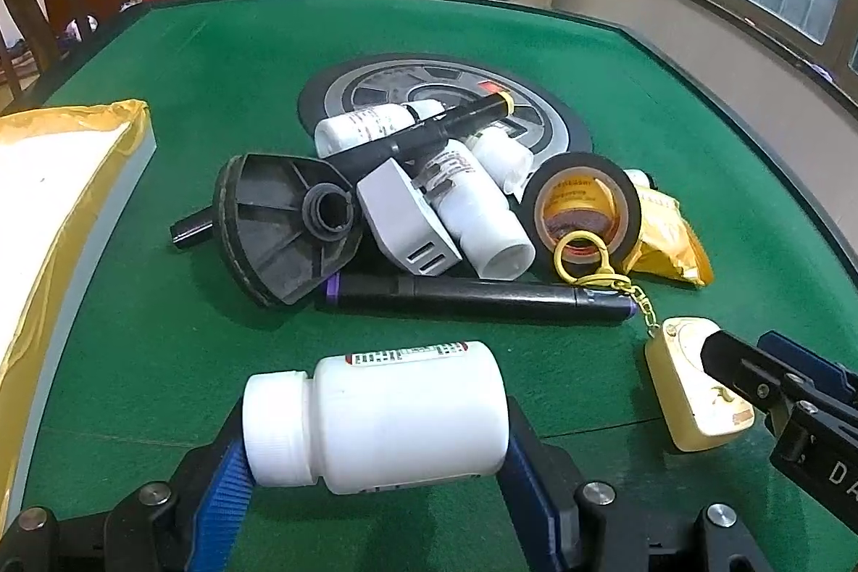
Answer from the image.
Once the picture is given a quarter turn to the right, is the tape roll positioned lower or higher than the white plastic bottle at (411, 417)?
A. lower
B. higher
A.
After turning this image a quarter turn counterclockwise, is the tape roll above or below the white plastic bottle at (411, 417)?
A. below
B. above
B.
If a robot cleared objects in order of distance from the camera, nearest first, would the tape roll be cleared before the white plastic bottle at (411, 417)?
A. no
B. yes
A.
